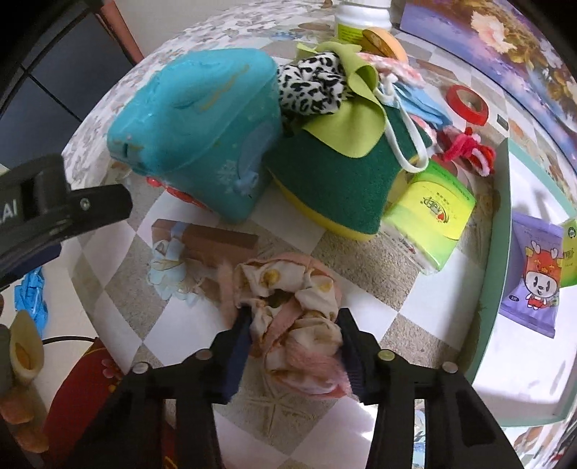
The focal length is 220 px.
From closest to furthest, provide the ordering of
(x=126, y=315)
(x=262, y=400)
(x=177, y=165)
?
1. (x=177, y=165)
2. (x=262, y=400)
3. (x=126, y=315)

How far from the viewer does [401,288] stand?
4.91 inches

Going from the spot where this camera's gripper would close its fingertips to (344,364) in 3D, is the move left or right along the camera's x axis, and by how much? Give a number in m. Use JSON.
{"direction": "right", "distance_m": 0.023}

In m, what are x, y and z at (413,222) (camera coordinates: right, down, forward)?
(0.067, -0.018, 0.109)

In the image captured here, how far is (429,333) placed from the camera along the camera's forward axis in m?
0.116

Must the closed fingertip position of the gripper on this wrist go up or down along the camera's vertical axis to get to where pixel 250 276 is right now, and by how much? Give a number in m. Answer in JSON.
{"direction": "up", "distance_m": 0.025}

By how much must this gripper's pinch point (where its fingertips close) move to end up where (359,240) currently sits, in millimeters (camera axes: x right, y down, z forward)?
(40, -45, 3)

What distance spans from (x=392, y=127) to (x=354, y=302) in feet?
0.354

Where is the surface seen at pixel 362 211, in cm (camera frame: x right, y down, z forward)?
(3.6, -2.2, 10.8)

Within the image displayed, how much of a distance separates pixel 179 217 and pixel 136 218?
0.050m

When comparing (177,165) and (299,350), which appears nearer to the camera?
(177,165)

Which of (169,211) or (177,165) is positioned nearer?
(177,165)

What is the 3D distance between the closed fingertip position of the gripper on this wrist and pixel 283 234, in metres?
0.051

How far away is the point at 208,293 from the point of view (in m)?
0.137

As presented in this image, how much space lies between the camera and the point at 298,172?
4.39 inches

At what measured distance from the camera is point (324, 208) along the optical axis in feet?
0.360

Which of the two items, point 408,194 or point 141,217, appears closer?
point 408,194

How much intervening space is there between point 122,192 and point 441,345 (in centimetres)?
20.7

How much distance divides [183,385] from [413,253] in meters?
0.130

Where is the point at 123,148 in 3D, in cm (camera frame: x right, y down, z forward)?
(-7.5, -4.7, 6.8)

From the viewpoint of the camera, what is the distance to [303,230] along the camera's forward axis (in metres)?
0.139

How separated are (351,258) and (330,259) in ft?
0.044

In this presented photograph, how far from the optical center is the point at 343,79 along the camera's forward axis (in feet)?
0.291

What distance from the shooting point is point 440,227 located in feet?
0.350

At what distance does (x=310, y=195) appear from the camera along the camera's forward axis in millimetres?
111

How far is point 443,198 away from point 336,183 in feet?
0.228

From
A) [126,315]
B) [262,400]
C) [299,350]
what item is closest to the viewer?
[299,350]
